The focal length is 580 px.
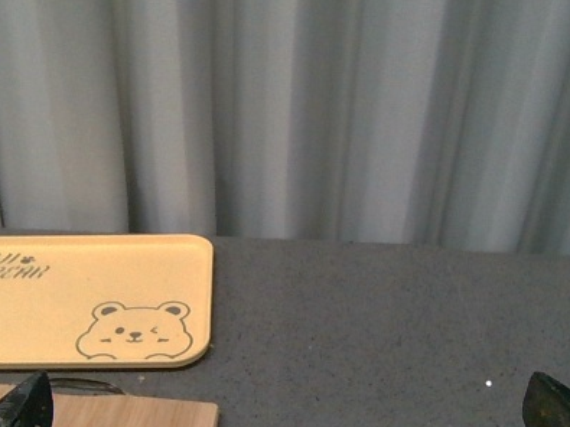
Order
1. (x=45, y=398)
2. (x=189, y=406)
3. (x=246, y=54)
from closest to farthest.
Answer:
(x=45, y=398) < (x=189, y=406) < (x=246, y=54)

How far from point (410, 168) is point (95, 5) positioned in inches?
15.39

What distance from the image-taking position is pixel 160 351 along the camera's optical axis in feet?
1.669

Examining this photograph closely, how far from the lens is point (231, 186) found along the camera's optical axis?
0.740m

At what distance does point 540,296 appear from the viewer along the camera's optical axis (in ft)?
2.062

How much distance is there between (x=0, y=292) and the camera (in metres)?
0.585

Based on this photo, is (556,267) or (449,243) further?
(449,243)

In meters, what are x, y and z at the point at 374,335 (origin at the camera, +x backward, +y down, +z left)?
(-0.550, 0.117, -0.084)

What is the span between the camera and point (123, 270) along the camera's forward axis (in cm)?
63.4

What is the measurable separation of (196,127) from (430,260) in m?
0.314

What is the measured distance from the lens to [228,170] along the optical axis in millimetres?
729

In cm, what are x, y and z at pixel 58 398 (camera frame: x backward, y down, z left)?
(-43.1, 14.7, 18.0)

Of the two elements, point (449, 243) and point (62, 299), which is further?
point (449, 243)

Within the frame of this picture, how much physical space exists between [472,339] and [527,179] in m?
0.239

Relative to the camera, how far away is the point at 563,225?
741 mm

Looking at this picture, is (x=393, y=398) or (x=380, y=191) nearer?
(x=393, y=398)

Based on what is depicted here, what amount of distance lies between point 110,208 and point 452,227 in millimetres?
437

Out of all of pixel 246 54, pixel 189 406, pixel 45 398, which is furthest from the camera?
pixel 246 54

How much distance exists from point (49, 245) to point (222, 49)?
0.311m

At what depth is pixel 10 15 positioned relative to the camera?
1.943ft

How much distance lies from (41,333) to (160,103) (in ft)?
0.941

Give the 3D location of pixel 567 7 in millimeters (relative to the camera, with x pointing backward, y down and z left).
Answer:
(-613, -202, -278)

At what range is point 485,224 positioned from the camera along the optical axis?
733 mm
